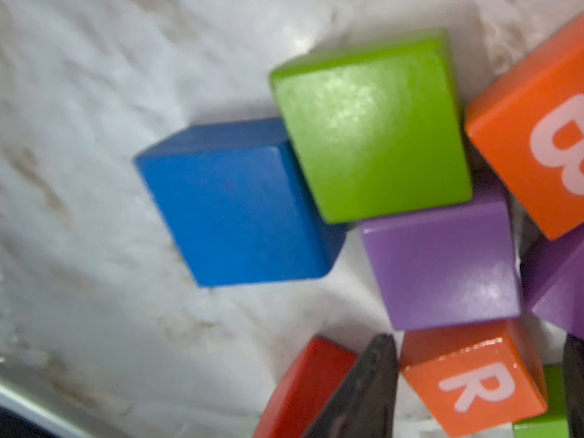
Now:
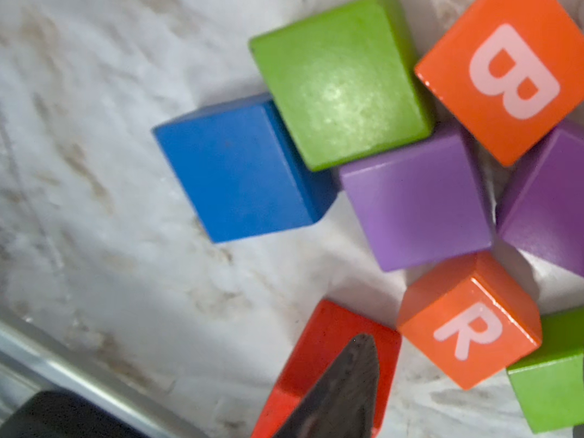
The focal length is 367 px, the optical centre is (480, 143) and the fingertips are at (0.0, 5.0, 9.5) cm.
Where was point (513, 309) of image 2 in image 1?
[528, 372]
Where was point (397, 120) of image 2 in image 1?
[437, 180]
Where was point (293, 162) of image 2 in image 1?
[305, 210]
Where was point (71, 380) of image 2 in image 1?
[4, 396]
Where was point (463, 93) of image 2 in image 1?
[518, 161]
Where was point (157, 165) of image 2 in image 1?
[130, 183]
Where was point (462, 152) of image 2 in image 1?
[504, 220]
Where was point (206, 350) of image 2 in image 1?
[172, 376]
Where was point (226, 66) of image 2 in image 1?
[229, 82]
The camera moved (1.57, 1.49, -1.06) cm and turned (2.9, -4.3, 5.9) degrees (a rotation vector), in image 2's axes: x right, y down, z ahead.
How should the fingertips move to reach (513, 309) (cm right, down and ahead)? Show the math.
Same point in image 1: (528, 372)
Lens distortion: small
Corrected for the turn = (528, 372) rotated by (-2.9, 4.3, -5.9) degrees = (584, 395)
Shift in y = 395 - 309 = 86 px
Pixels from centre = 395 - 143 = 252 px
Depth = (focal length * move down - pixels from centre * move ahead) / shift = (367 * 1.49 - 252 * (-1.06)) / 86 = (546.83 - (-267.12)) / 86 = 813.95 / 86 = 9.5 cm
Right of the camera ~ 0.9 cm
Down from the camera ~ 4.0 cm
Offset = (right, down, depth) - fingertips = (0.9, 4.0, 9.5) - (0.0, 5.0, 9.5) = (0.9, -1.0, 0.0) cm
Between the fingers? yes
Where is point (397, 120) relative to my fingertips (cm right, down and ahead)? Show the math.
Same point in image 1: (437, 180)
Lens distortion: small
Corrected for the turn = (437, 180) rotated by (-2.9, 4.3, -5.9) degrees = (469, 201)
Shift in y = 201 - 120 = 81 px
Pixels from centre = 201 - 143 = 58 px
Depth = (focal length * move down - pixels from centre * move ahead) / shift = (367 * 1.49 - 58 * (-1.06)) / 81 = (546.83 - (-61.48)) / 81 = 608.31 / 81 = 7.5 cm
Right of the camera = (x - centre x) * depth / focal length = (397 - 480) * 7.5 / 367 = -1.7 cm
Down from the camera = (y - centre y) * depth / focal length = (120 - 143) * 7.5 / 367 = -0.5 cm
Offset = (right, down, depth) - fingertips = (-1.7, -0.5, 7.5) - (0.0, 5.0, 9.5) = (-1.7, -5.5, -2.0) cm
Between the fingers? no
